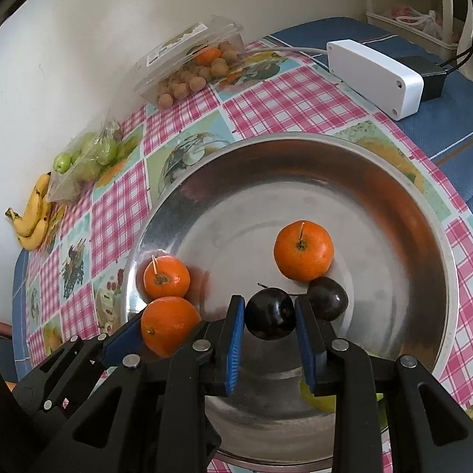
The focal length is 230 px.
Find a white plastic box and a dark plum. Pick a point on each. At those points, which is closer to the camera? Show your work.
White plastic box: pixel (374, 77), depth ≈ 15.4 cm
Dark plum: pixel (269, 313), depth ≈ 10.7 cm
Compare the depths: 10.7 < 15.4
Closer: dark plum
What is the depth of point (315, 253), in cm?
12.7
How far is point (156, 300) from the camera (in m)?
0.127
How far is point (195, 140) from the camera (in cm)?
23.7
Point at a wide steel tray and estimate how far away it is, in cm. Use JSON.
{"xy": [410, 195], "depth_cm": 11.4}
